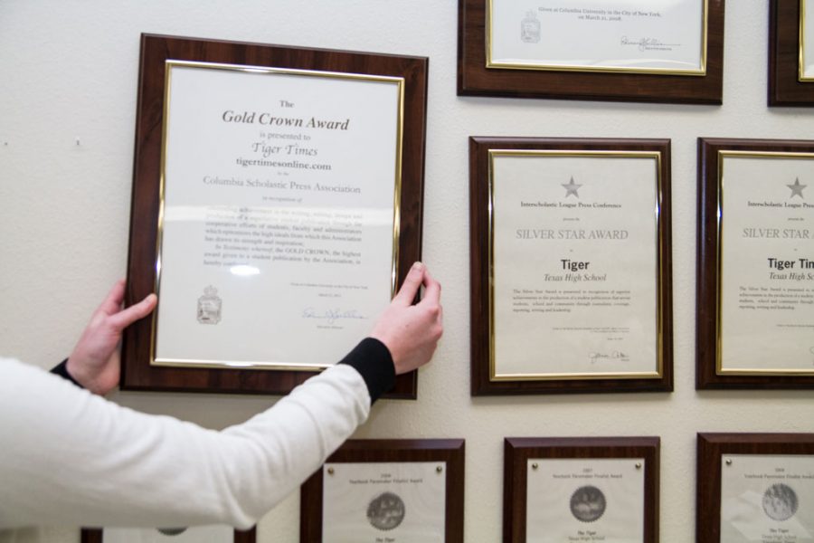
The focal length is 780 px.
<question>will need to grip the dark wood frame seen at (151, 197), how wide is it
Tell me briefly.</question>
<answer>35.8 centimeters wide.</answer>
<question>To pick up the silver star award certificate seen at (575, 264), how wide is it across? Answer in a sentence.</question>
<answer>It measures about 20.2 centimeters.</answer>
<question>The white certificate mat seen at (274, 214): how wide? Answer in a sentence.</question>
<answer>I'd put it at 28.3 centimeters.</answer>
<question>How wide must the gripper open to fit around the gold frame trim seen at (163, 204)? Tell me briefly.</question>
<answer>Something like 29.9 centimeters.</answer>
